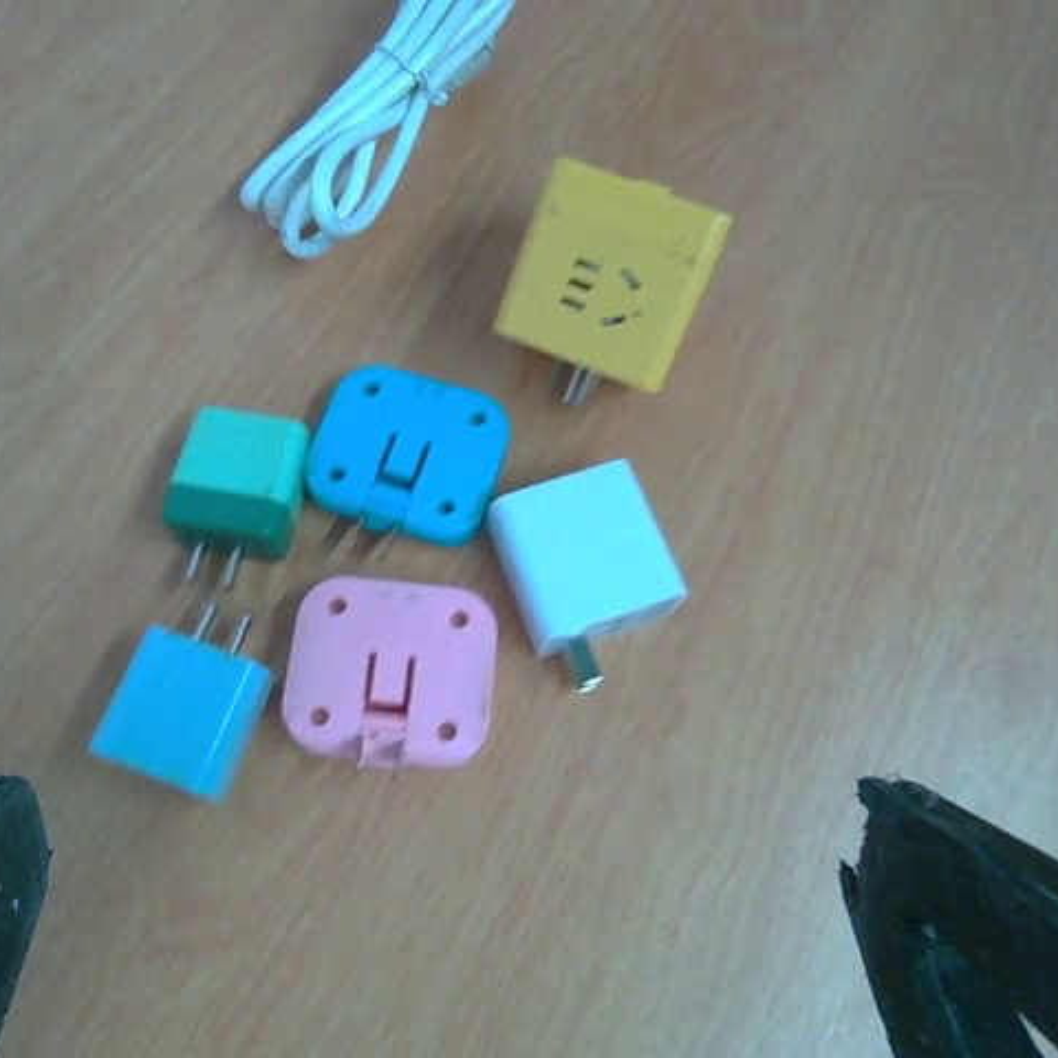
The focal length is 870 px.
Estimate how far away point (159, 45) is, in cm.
40.0
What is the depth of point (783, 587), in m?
0.299
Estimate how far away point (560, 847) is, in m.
0.267
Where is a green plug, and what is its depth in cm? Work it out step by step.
Pixel: (236, 479)
Endpoints: (224, 549), (249, 412)
Apparent size = sqrt((249 - 224)**2 + (549 - 412)**2) = 139 px
Actual size ~ 4.7 cm
Distance = focal length * actual size / apparent size = 870 * 4.7 / 139 = 29.4 cm
